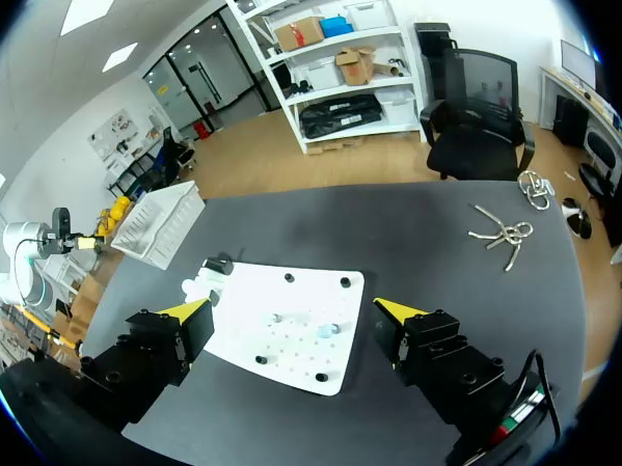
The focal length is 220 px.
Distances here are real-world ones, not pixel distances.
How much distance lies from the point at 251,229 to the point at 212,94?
453.9 centimetres

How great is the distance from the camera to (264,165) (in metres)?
2.178

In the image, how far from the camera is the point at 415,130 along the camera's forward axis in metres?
1.717

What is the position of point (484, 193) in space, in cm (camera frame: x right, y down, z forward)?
(29.4, -6.3, 28.1)

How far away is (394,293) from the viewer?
250 mm

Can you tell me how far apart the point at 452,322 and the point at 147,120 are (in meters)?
5.052

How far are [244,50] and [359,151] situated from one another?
2.821 metres

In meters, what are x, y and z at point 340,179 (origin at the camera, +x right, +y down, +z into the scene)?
(0.223, -0.410, 1.634)

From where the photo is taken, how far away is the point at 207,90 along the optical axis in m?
3.385

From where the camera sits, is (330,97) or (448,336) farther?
(330,97)

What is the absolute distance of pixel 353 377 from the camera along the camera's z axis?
0.202 m

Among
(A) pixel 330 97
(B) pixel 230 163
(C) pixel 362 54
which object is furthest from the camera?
(B) pixel 230 163

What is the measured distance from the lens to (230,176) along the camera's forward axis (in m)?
2.302

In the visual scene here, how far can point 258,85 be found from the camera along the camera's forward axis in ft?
10.060

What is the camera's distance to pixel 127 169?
2377mm

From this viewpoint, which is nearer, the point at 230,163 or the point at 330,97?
the point at 330,97

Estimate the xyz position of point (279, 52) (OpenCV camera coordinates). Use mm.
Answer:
(-236, -1504, 1359)

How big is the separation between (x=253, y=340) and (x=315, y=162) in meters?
1.804

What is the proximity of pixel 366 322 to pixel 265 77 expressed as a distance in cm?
395.2

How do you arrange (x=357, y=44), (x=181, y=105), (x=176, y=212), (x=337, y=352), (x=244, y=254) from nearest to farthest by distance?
(x=337, y=352) → (x=244, y=254) → (x=176, y=212) → (x=357, y=44) → (x=181, y=105)

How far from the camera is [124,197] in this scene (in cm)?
223.0

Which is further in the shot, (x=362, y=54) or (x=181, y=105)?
(x=181, y=105)

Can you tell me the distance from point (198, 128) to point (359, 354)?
4.801 m
